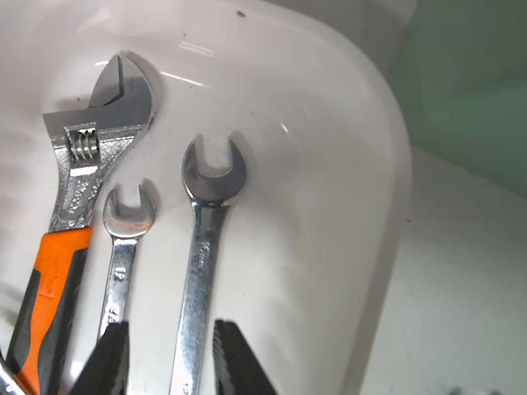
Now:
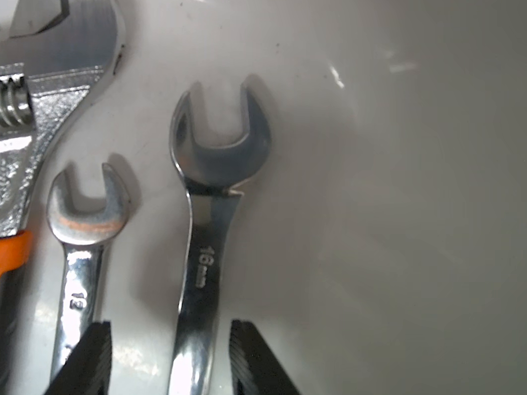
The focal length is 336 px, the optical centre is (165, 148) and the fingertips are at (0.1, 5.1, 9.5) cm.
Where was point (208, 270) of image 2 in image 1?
[205, 256]
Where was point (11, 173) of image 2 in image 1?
[83, 188]
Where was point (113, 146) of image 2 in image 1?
[145, 174]
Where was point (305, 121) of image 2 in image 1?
[269, 160]
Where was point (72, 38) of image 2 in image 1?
[125, 108]
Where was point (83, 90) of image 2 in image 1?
[130, 139]
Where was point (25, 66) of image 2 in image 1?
[97, 124]
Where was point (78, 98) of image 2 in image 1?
[126, 144]
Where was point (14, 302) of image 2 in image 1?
[81, 271]
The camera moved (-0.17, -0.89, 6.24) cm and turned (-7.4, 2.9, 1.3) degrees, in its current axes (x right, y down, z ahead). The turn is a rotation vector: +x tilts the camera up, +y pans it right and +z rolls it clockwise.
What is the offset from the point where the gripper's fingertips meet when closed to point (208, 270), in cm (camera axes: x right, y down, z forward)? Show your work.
In image 1: (205, 256)
Lens distortion: small
Corrected for the turn = (205, 256) rotated by (7.4, -2.9, -1.3) degrees = (189, 209)
Parallax in y = 209 - 270 = -61 px
Pixels from centre = 209 - 148 = 61 px
Depth = (focal length * move down - pixels from centre * move ahead) / parallax = (336 * (-0.89) - 61 * 6.24) / (-61) = (-299.04 - 380.64) / (-61) = -679.68 / (-61) = 11.1 cm
Right of the camera ~ 1.4 cm
Down from the camera ~ 3.8 cm
Offset = (right, down, depth) - fingertips = (1.4, 3.8, 11.1) - (0.1, 5.1, 9.5) = (1.3, -1.3, 1.6) cm
If I closed now, would that point be between the fingertips? no
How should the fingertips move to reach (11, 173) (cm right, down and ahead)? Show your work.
In image 1: (83, 188)
Lens distortion: small
Corrected for the turn = (83, 188) rotated by (7.4, -2.9, -1.3) degrees = (66, 147)
Parallax in x = 66 - 11 = 55 px
Pixels from centre = 66 - 165 = -99 px
Depth = (focal length * move right - pixels from centre * move ahead) / parallax = (336 * (-0.17) - (-99) * 6.24) / 55 = (-57.12 - (-617.76)) / 55 = 560.64 / 55 = 10.2 cm
Right of the camera = (x - centre x) * depth / focal length = (11 - 165) * 10.2 / 336 = -4.7 cm
Down from the camera = (y - centre y) * depth / focal length = (173 - 148) * 10.2 / 336 = 0.8 cm
Offset = (right, down, depth) - fingertips = (-4.7, 0.8, 10.2) - (0.1, 5.1, 9.5) = (-4.8, -4.3, 0.7) cm
If I closed now, would that point be between the fingertips? no
